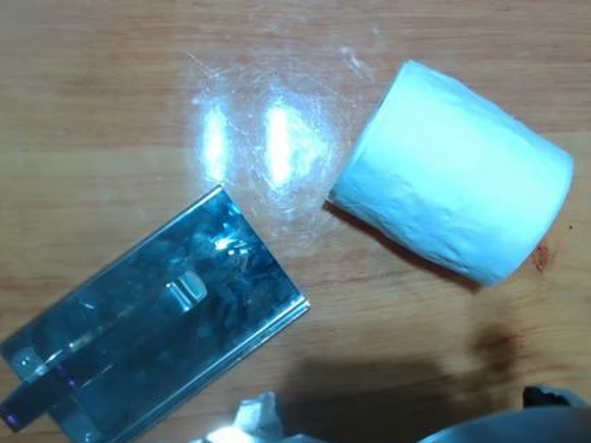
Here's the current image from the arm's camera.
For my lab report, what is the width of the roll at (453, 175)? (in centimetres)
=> 11.1
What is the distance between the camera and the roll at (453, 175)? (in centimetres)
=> 33.9
